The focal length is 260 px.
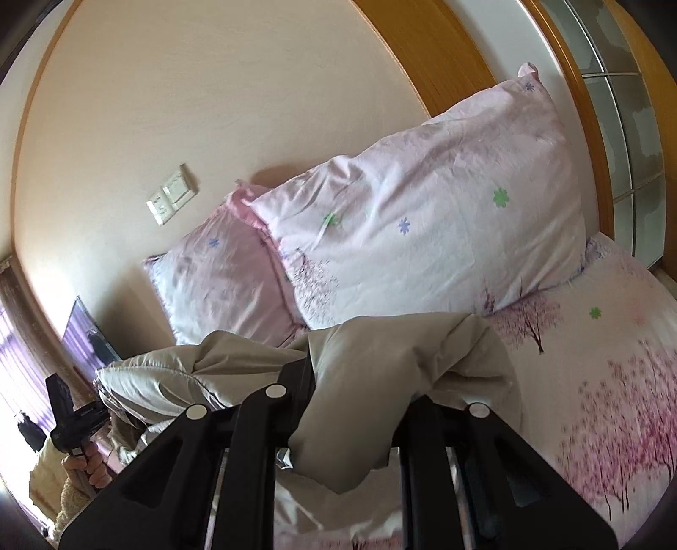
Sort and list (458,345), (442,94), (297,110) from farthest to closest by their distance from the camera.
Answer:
(297,110), (442,94), (458,345)

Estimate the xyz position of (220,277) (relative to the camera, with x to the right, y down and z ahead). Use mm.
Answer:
(-249, 5, 515)

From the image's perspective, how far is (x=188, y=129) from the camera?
18.11 inches

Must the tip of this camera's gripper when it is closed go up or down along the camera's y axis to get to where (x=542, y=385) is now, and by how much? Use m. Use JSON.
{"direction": "down", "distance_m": 0.099}

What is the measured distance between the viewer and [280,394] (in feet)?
0.252

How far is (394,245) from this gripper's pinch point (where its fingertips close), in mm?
246

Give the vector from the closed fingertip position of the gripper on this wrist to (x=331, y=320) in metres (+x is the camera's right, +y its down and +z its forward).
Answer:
(-0.012, 0.042, 0.319)

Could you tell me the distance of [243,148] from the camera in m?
0.474

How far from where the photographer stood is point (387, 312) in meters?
0.389

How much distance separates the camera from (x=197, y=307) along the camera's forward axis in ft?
1.784

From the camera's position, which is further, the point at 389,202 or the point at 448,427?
the point at 389,202

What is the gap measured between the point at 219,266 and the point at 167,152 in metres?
0.335

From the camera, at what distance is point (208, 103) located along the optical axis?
1.399 ft

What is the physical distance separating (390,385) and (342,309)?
356mm

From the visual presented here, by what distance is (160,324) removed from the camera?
2.644ft

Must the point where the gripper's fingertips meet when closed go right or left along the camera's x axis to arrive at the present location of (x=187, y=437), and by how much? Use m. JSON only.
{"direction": "left", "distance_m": 0.044}

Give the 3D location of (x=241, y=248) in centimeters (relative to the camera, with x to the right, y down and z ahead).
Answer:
(-19.7, -5.5, 50.9)

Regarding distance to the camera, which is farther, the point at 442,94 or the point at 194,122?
the point at 194,122

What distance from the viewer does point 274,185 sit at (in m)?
0.506

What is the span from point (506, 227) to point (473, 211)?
0.163 ft

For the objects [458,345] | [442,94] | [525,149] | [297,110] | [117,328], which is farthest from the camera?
[117,328]

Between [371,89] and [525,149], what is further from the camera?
[371,89]

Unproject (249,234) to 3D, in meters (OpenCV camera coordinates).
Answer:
(-0.181, -0.083, 0.510)

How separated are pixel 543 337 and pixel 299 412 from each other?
1.200 ft

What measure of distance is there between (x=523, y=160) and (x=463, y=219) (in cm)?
12.4

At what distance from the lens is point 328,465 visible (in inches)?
2.39

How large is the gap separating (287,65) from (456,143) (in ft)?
1.181
